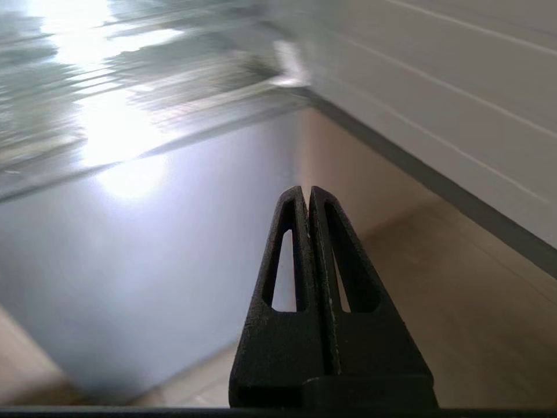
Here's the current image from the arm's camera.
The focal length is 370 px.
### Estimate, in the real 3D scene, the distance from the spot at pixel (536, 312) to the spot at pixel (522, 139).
108.6 centimeters

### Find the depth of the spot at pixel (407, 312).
About 116.1 centimeters from the camera.

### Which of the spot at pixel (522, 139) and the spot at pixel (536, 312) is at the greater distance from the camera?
It would be the spot at pixel (536, 312).

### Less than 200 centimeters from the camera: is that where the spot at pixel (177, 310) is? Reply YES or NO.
YES

